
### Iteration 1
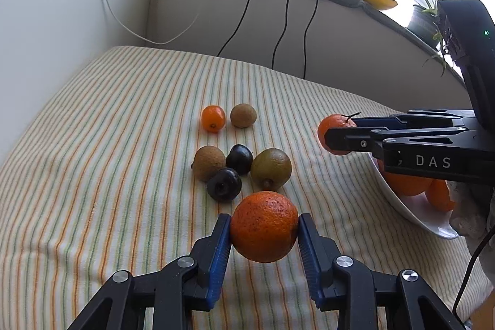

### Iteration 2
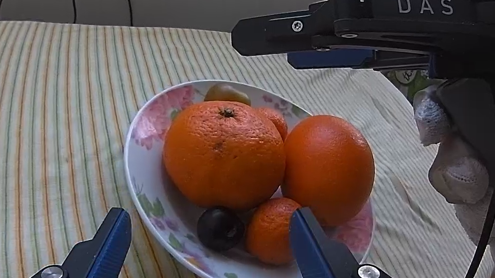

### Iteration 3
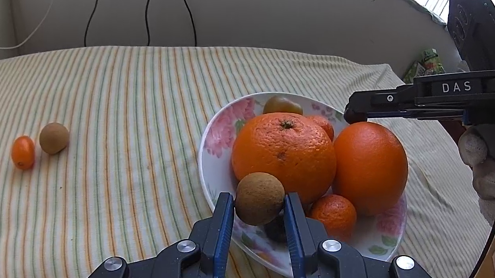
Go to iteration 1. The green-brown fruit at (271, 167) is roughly 34 mm across.
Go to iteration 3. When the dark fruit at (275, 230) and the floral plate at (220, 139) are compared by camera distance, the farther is the floral plate.
